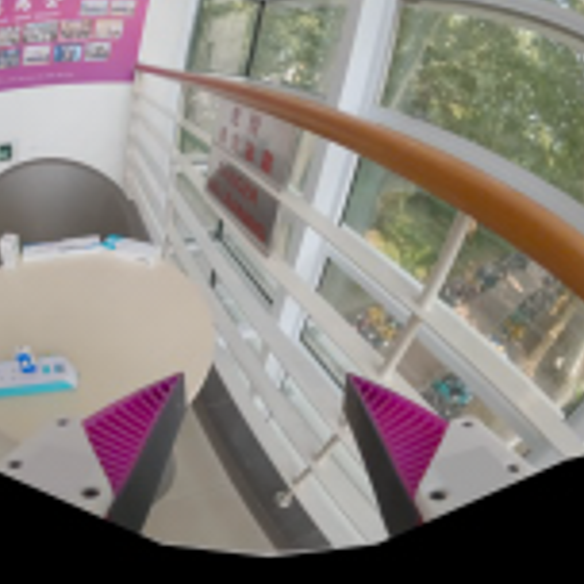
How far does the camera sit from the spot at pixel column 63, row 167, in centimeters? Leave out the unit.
110.3
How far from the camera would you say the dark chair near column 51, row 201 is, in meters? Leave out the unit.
1.093
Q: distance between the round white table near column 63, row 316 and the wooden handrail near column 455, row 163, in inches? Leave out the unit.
28.7
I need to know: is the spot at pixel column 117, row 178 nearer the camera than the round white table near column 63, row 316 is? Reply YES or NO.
NO
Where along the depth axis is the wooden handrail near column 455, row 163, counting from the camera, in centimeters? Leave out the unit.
34.5
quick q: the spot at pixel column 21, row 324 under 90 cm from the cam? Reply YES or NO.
YES
